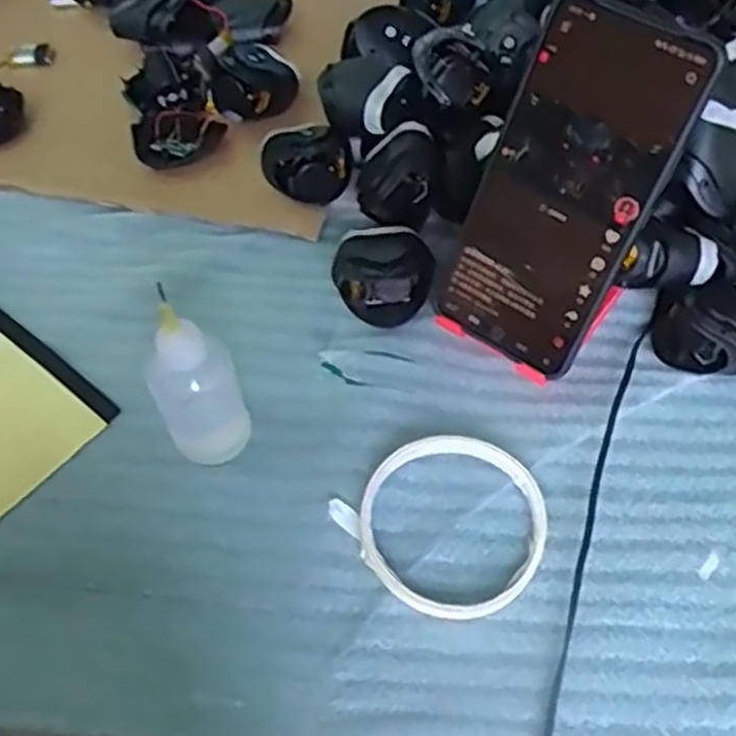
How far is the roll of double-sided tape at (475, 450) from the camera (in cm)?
37.3
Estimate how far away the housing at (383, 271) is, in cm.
43.7
